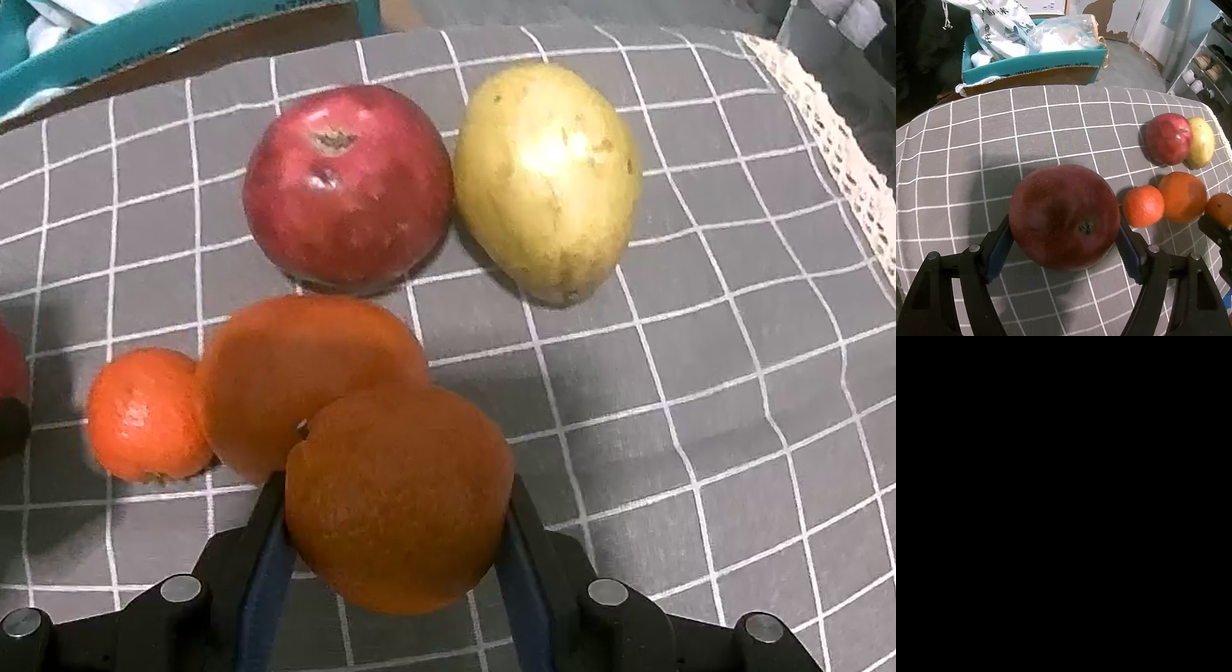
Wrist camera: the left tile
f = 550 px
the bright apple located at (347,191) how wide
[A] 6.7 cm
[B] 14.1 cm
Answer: A
